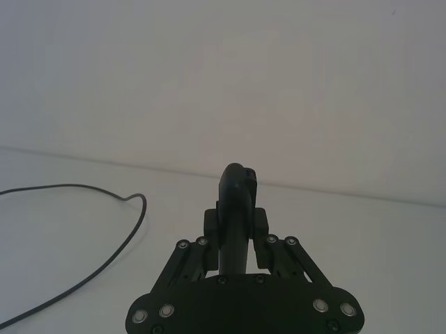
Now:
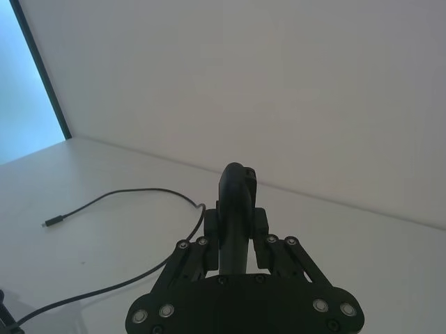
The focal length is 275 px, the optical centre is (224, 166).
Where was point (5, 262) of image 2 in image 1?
out of view
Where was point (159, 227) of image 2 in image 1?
[74, 223]
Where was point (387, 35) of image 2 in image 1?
[302, 17]
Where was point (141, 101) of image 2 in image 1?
[41, 88]
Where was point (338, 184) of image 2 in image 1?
[265, 165]
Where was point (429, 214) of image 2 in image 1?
[343, 184]
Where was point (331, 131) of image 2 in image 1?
[256, 111]
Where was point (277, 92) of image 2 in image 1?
[202, 73]
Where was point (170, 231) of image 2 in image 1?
[88, 226]
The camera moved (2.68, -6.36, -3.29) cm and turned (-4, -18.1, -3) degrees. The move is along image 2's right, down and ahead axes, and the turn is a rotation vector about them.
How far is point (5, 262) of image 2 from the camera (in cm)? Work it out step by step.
Match in image 1: out of view, so can't triangulate
Depth by eye ≈ 45.3 cm
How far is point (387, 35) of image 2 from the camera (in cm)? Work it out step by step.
Match in image 1: (302, 17)
Lens distortion: small
Corrected for the turn = (302, 17) rotated by (4, 18.1, 3) degrees = (427, -30)
Parallax in y = -30 − 35 = -65 px
Pixels from centre = -30 − 166 = -196 px
Depth = (focal length × move down − pixels from centre × move ahead) / parallax = (275 × (-6.36) − (-196) × (-3.29)) / (-65) = (-1749 − 644.84) / (-65) = -2393.84 / (-65) = 36.8 cm
